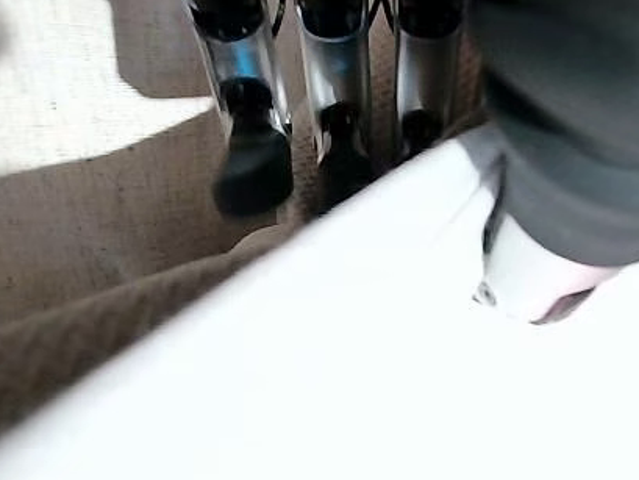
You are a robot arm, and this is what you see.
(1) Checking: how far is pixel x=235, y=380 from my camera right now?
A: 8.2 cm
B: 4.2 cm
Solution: A: 8.2 cm
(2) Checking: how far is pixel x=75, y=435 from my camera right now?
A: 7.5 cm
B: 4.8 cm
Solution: A: 7.5 cm
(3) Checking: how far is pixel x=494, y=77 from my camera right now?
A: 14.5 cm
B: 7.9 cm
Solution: B: 7.9 cm
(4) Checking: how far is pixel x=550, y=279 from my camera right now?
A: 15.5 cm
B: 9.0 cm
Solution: B: 9.0 cm
